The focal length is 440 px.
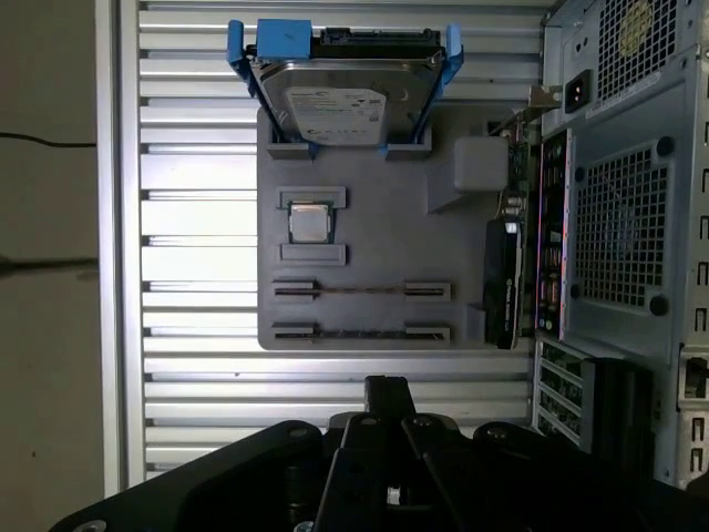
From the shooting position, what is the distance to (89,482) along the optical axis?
123.6cm

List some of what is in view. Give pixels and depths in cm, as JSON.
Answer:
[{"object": "ram", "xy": [361, 290], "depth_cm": 36.9}, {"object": "grey jig", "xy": [387, 238], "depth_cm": 36.8}, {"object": "hard drive", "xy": [338, 104], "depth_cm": 26.8}]

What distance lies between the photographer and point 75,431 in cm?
122.4

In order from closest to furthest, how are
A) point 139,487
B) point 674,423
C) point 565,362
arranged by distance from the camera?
point 139,487, point 674,423, point 565,362

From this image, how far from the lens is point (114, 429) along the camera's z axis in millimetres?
376

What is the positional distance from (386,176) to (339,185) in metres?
0.039

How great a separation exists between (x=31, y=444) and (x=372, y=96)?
1.468 meters

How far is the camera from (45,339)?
1.206 m

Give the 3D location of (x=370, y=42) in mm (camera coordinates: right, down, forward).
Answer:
(8, -114, 217)

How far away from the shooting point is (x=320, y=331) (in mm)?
369

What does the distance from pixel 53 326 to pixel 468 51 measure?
4.260 ft

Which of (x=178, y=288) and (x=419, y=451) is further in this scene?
(x=178, y=288)

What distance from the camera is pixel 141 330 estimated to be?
37.6 centimetres

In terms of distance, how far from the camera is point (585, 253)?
29.6 centimetres

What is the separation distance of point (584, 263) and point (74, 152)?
130.5cm

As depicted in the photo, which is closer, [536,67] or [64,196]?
[536,67]

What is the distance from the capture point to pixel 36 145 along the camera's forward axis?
46.03 inches

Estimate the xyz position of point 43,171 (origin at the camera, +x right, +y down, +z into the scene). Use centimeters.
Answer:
(-84.4, -27.1, 117.2)
